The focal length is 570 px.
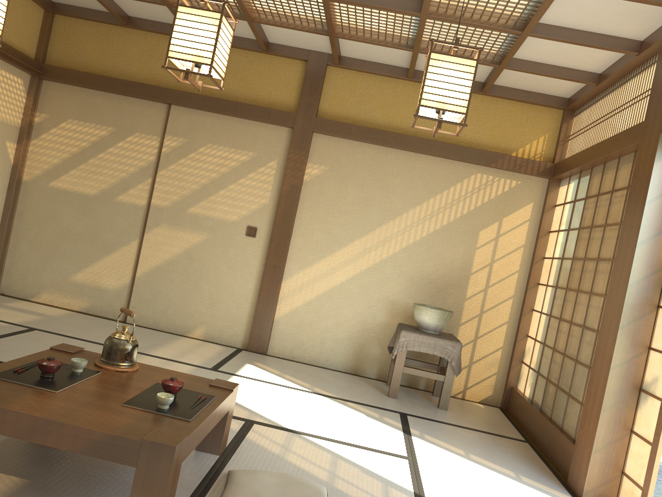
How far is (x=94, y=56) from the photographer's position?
5.80 m

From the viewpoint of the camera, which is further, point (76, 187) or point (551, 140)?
point (76, 187)

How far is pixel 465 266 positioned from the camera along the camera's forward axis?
5.53 m

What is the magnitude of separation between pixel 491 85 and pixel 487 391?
9.41ft

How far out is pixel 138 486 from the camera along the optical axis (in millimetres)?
2082

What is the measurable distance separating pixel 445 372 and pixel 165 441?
10.8ft

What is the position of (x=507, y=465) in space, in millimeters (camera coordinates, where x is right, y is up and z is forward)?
(1161, -1424, 3764)

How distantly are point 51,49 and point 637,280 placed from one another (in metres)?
5.70

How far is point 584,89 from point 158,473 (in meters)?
4.62

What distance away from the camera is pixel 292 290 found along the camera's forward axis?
5.64m

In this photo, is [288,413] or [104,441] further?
[288,413]

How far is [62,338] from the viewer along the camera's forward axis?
15.1ft

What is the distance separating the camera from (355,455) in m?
3.35

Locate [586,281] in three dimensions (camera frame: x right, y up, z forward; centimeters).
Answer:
(190, -24, 428)

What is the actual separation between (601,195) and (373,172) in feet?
6.87

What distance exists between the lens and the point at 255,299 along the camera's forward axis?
567 cm

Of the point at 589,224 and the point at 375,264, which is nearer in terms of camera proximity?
the point at 589,224

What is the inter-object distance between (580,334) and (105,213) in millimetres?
4517

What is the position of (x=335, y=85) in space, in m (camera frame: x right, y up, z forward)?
(0.04, 1.60, 5.63)

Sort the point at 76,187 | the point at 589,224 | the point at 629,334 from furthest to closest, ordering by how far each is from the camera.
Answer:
the point at 76,187 → the point at 589,224 → the point at 629,334

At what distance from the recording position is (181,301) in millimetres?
5721

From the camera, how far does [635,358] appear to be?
3.37 metres

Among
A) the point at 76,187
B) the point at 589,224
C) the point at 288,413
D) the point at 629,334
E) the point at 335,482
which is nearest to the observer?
the point at 335,482
